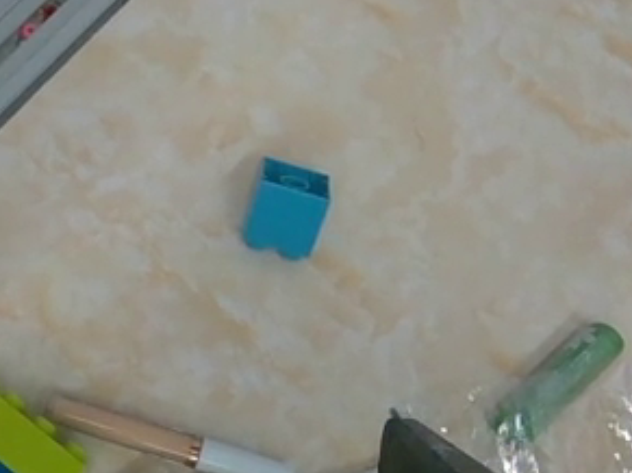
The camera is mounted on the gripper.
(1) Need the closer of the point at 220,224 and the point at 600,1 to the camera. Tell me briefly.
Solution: the point at 220,224
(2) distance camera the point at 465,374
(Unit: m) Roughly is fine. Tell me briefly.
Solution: 0.43 m from the camera.
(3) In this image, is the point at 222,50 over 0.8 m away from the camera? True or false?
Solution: false
